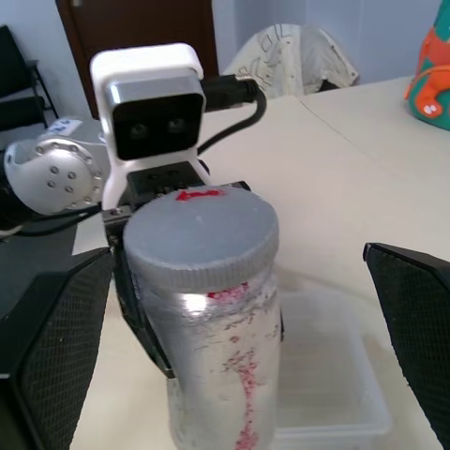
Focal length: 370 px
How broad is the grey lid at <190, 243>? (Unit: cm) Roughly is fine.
5 cm.
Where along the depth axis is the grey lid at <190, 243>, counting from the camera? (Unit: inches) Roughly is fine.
4 in.
